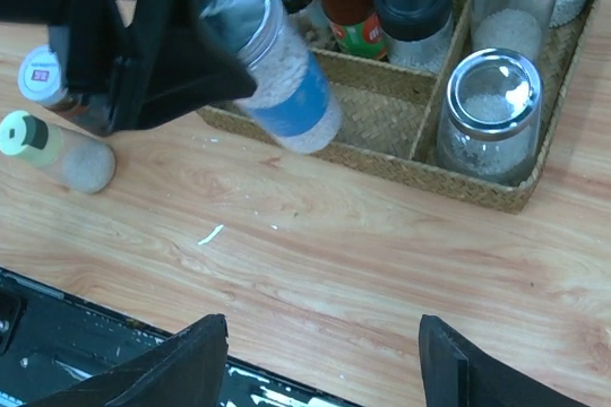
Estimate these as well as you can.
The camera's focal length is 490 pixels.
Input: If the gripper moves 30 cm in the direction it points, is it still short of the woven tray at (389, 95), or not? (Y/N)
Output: Y
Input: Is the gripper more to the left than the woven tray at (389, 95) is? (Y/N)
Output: Y
